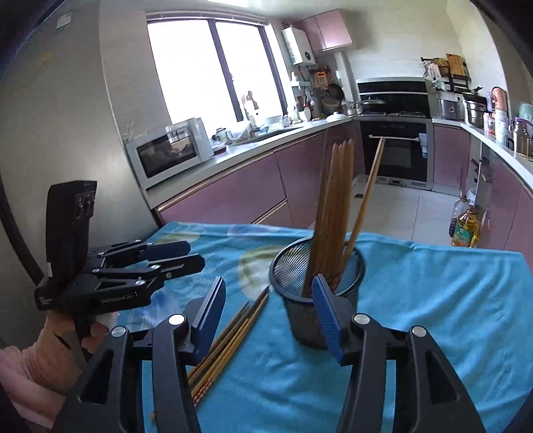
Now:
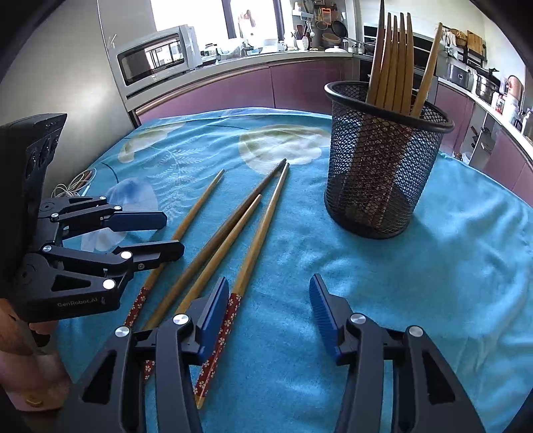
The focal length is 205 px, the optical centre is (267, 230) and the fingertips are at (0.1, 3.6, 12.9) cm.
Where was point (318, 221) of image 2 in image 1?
[283, 338]
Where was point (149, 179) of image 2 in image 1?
[175, 293]
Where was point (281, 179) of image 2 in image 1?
[262, 303]
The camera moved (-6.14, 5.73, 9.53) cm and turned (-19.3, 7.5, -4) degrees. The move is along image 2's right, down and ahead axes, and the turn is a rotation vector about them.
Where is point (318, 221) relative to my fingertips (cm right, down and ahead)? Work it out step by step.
In image 1: (283, 338)
Lens distortion: significant, but it mostly cancels in the depth
Corrected for the turn = (283, 338) rotated by (19.3, -7.5, 4) degrees = (251, 260)
Parallax in x = 251 - 318 = -67 px
Pixels from centre = 251 - 267 = -16 px
Depth = (focal length · move right - pixels from centre · move ahead) / parallax = (205 · (-6.14) - (-16) · 9.53) / (-67) = (-1258.7 - (-152.48)) / (-67) = -1106.22 / (-67) = 16.5 cm
Right of the camera = (x - centre x) · depth / focal length = (318 - 267) · 16.5 / 205 = 4.1 cm
Down from the camera = (y - centre y) · depth / focal length = (221 - 230) · 16.5 / 205 = -0.7 cm
Offset = (right, down, depth) - fingertips = (4.1, -0.7, 16.5) - (0.1, 3.6, 12.9) = (4.0, -4.3, 3.6) cm
Would closing now pinch that exact spot? no
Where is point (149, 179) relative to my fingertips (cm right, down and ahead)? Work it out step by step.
In image 1: (175, 293)
Lens distortion: too large to triangulate
Depth by eye ≈ 23.8 cm
Right of the camera ≈ -16.0 cm
Down from the camera ≈ -7.0 cm
Offset = (right, down, depth) - fingertips = (-16.0, -7.0, 23.8) - (0.1, 3.6, 12.9) = (-16.1, -10.6, 10.9) cm
Would closing now pinch that exact spot? no
